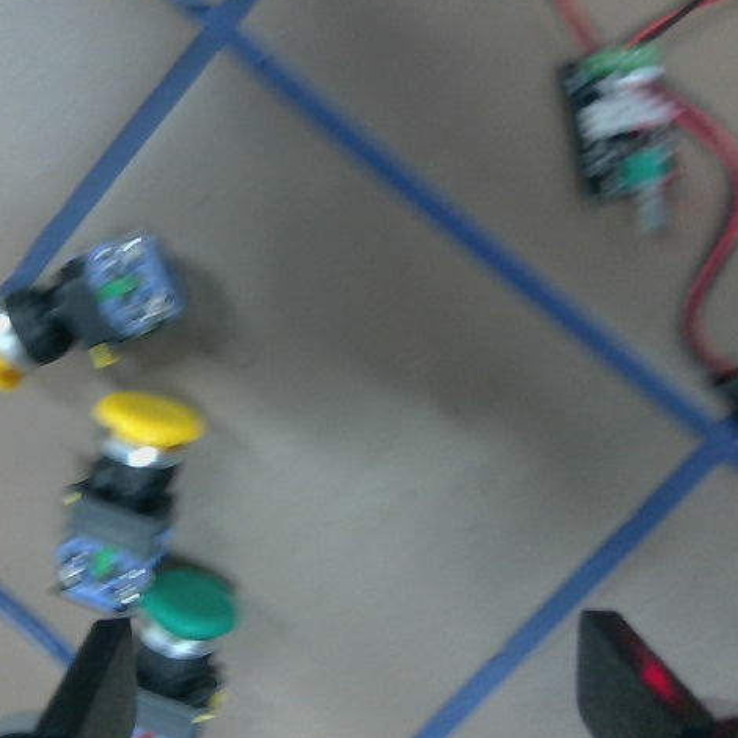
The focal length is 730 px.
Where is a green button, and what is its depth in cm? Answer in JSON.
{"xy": [189, 603], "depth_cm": 28.3}
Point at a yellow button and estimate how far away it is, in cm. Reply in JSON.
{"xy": [154, 421], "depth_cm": 27.6}
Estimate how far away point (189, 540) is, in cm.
29.8
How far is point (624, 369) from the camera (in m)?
0.276
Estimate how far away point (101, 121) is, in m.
0.287
